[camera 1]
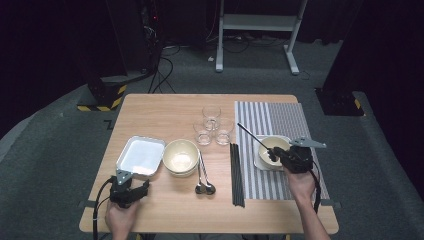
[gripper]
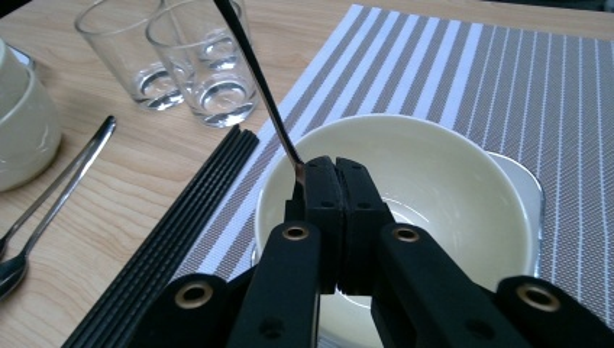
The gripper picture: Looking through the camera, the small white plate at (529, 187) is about 0.201 meters away.
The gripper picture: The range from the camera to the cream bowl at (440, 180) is 0.178 meters.
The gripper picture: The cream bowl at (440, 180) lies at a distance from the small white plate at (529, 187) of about 0.071 meters.
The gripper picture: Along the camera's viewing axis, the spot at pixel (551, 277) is 0.183 meters out.
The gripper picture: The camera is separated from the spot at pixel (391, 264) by 0.067 meters.
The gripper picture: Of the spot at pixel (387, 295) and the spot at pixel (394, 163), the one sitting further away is the spot at pixel (394, 163).
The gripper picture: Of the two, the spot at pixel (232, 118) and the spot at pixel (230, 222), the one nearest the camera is the spot at pixel (230, 222).
